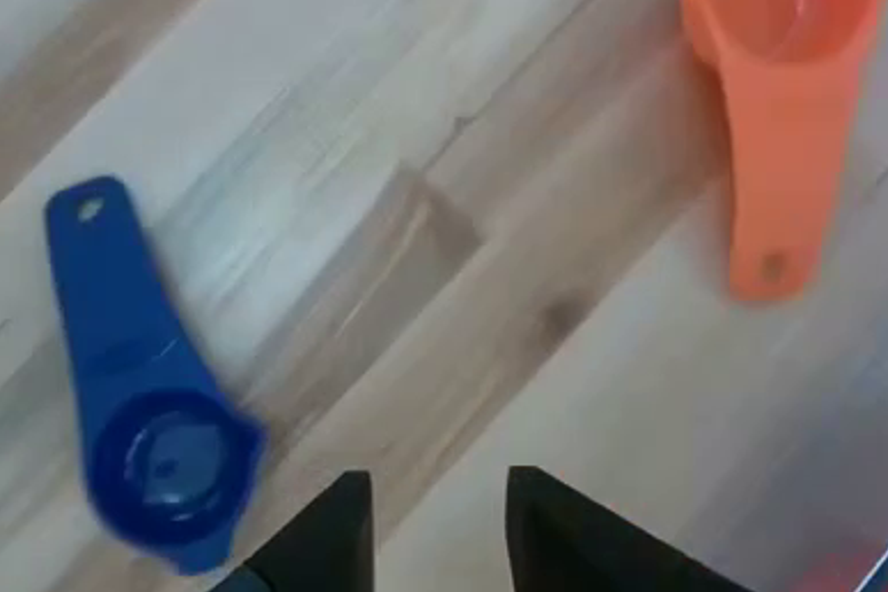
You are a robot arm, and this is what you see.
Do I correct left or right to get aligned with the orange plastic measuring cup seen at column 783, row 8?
Right.
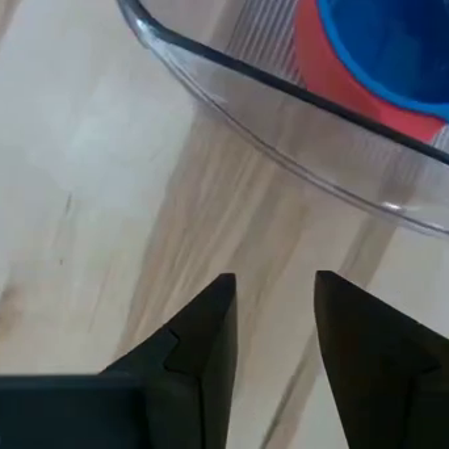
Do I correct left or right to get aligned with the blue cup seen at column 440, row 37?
Right.
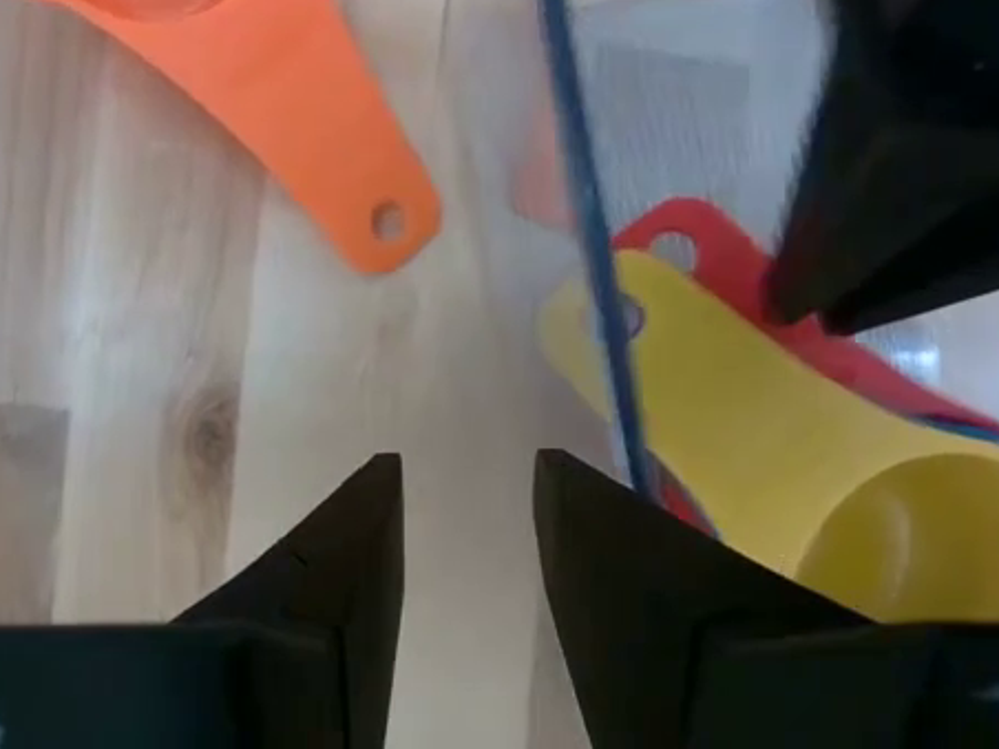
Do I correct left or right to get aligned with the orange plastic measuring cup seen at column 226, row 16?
Left.
